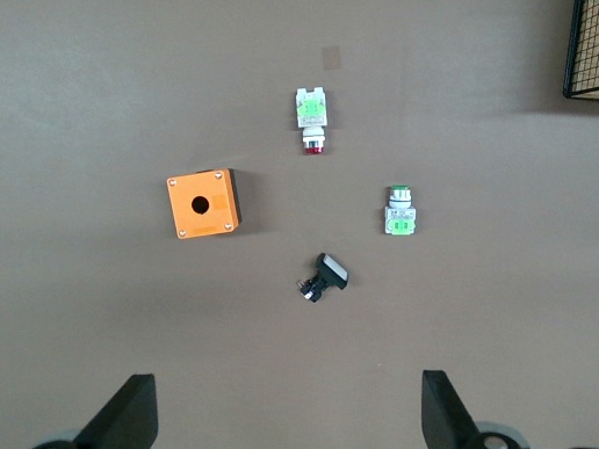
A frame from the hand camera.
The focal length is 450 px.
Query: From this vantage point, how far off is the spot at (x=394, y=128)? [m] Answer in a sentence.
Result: In camera coordinates, the spot at (x=394, y=128) has a depth of 0.590 m.
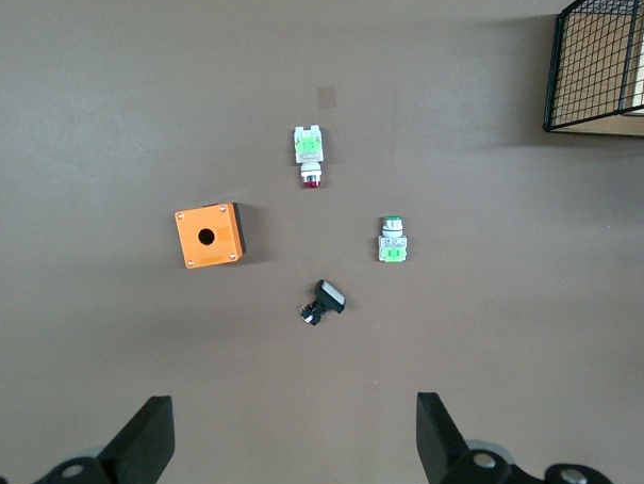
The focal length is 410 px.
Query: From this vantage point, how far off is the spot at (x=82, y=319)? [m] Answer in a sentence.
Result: In camera coordinates, the spot at (x=82, y=319) has a depth of 0.623 m.
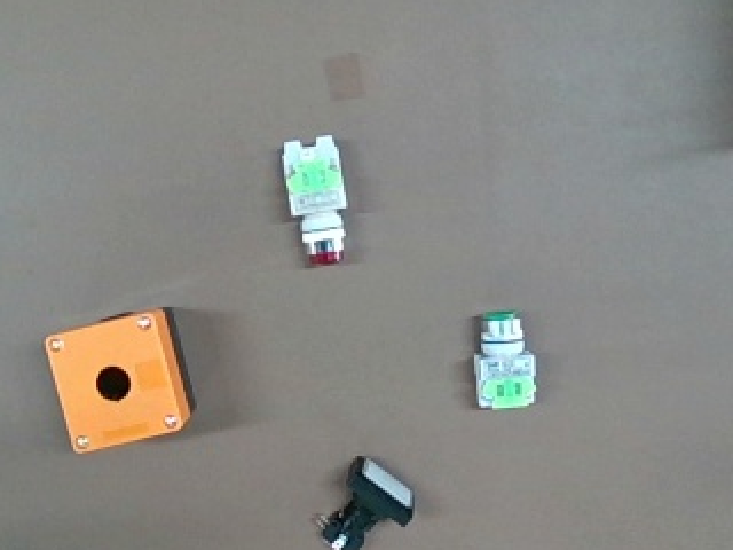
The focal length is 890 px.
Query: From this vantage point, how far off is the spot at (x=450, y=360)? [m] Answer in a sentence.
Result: In camera coordinates, the spot at (x=450, y=360) has a depth of 0.617 m.
